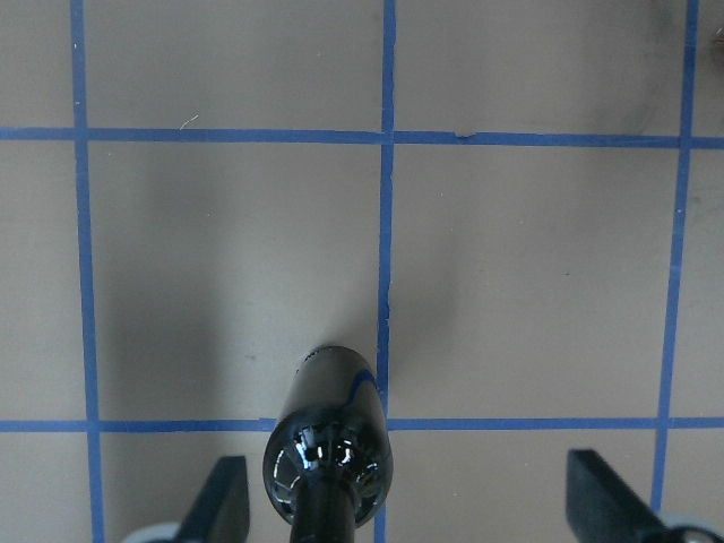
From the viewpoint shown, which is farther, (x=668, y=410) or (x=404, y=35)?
(x=668, y=410)

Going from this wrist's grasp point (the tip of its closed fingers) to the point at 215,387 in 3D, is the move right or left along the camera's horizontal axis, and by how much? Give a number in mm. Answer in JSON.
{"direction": "left", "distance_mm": 138}

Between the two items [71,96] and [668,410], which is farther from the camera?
[668,410]

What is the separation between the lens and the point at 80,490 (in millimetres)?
438

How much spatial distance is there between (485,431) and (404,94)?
288 mm

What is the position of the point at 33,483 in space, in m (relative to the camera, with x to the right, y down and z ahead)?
(-0.282, 0.181, 0.436)

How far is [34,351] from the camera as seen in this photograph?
42.4 centimetres

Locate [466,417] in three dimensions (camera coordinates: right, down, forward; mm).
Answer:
(83, 127, 444)

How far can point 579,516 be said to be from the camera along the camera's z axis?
136mm

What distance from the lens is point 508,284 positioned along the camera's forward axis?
433mm

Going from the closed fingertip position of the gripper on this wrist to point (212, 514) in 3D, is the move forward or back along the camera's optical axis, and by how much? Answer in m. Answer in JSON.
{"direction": "back", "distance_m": 0.046}

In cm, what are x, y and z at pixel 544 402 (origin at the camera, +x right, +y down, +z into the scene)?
(15.0, 11.4, 44.5)

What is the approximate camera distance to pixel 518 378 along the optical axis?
442 millimetres

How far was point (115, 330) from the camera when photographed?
16.73 inches

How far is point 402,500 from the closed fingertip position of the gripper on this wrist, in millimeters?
322

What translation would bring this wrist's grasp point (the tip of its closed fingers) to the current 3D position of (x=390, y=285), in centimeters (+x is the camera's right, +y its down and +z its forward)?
(0.7, -4.6, 27.0)

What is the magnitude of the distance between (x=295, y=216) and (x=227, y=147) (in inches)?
2.97

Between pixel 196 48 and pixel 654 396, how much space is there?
473 millimetres

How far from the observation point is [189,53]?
1.326 ft

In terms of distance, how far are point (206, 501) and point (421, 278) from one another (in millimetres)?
324

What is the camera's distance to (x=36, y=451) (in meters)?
0.433

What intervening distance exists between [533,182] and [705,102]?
0.155m

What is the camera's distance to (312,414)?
0.950 feet

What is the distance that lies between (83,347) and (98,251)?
0.080 meters
